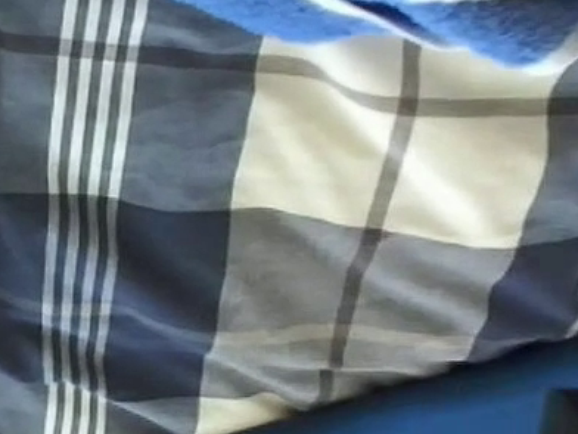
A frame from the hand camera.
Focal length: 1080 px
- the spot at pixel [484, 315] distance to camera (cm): 62
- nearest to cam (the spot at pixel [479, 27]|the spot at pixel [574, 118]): spot at pixel [479, 27]
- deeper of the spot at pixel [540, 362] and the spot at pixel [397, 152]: spot at pixel [540, 362]
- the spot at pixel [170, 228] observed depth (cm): 55
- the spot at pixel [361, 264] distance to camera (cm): 58
